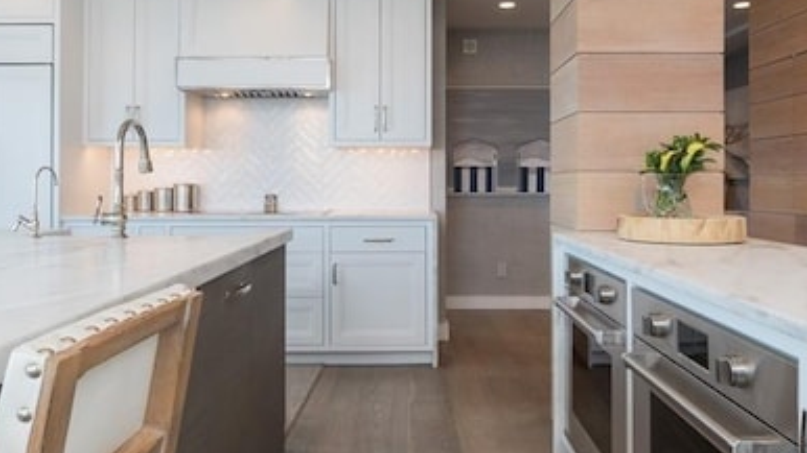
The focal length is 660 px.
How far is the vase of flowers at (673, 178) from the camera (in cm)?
217.4
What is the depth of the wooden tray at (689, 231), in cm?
204.7
